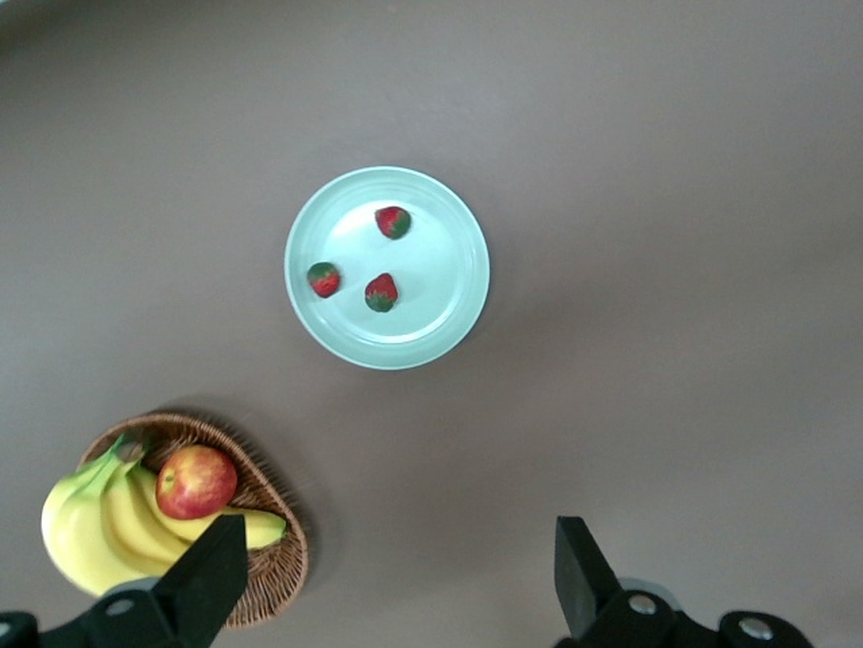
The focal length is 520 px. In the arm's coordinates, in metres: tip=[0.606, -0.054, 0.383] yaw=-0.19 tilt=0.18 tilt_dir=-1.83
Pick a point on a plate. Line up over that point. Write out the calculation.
Plate: pixel (438, 269)
Where the gripper would land: (429, 291)
Error right in the image ≈ 0.010 m
Error up in the image ≈ 0.022 m
Image right, in the arm's axes = (cos(yaw), sin(yaw)) = (cos(-0.19), sin(-0.19)) = (0.982, -0.189)
Image up, in the arm's axes = (-sin(yaw), cos(yaw)) = (0.189, 0.982)
Move = error right · image right + error up · image up = 0.010 · (0.982, -0.189) + 0.022 · (0.189, 0.982) = (0.014, 0.020) m
Goal = tip + move = (0.606, -0.054) + (0.014, 0.020) = (0.620, -0.034) m
Length of the move = √(0.014² + 0.020²) = 0.024 m
Lined up already (within 0.02 m)? 0.024 ≥ 0.02, so no
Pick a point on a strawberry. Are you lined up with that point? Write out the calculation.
Strawberry: pixel (382, 293)
Where the gripper would land: (429, 291)
Error right in the image ≈ -0.045 m
Error up in the image ≈ 0.003 m
Image right, in the arm's axes = (cos(yaw), sin(yaw)) = (cos(-0.19), sin(-0.19)) = (0.982, -0.189)
Image up, in the arm's axes = (-sin(yaw), cos(yaw)) = (0.189, 0.982)
Move = error right · image right + error up · image up = -0.045 · (0.982, -0.189) + 0.003 · (0.189, 0.982) = (-0.044, 0.011) m
Goal = tip + move = (0.606, -0.054) + (-0.044, 0.011) = (0.562, -0.043) m
Length of the move = √((-0.044)² + 0.011²) = 0.045 m
Lined up (within 0.02 m)? 0.045 ≥ 0.02, so no
